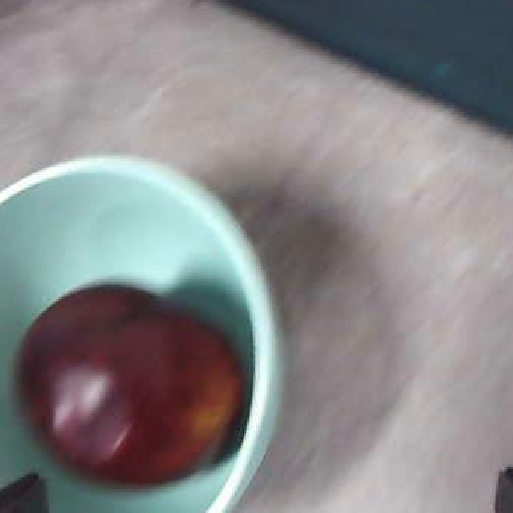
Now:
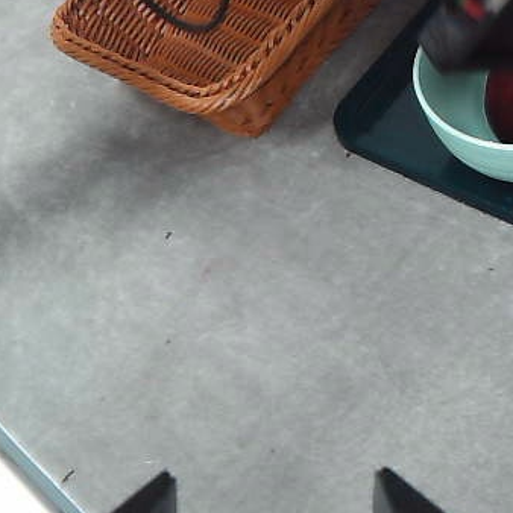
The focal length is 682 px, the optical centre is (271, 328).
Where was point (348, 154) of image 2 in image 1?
[196, 1]
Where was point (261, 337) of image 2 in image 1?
hidden
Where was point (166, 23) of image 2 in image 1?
out of view
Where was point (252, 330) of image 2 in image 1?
hidden
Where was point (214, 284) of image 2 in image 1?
hidden
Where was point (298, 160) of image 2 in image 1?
[122, 18]
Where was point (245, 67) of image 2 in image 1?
out of view
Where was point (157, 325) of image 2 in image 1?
out of view
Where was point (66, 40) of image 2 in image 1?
out of view
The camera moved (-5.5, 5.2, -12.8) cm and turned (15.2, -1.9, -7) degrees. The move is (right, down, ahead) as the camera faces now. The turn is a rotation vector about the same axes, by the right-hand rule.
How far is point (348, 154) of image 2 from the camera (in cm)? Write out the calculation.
Same point in image 1: (196, 1)
Lens distortion: small
With the camera's turn undone = (196, 1) rotated by (-15.2, 1.9, 7) degrees = (251, 198)
Disparity in x = 251 - 348 = -97 px
Pixels from centre = 251 - 271 = -20 px
Depth = (focal length · move right - pixels from centre · move ahead) / disparity = (682 · (-5.5) - (-20) · (-12.8)) / (-97) = (-3751 - 256) / (-97) = -4007 / (-97) = 41.3 cm
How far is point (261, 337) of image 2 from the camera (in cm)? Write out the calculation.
Same point in image 1: hidden, so can't triangulate
Depth by eye ≈ 37.4 cm
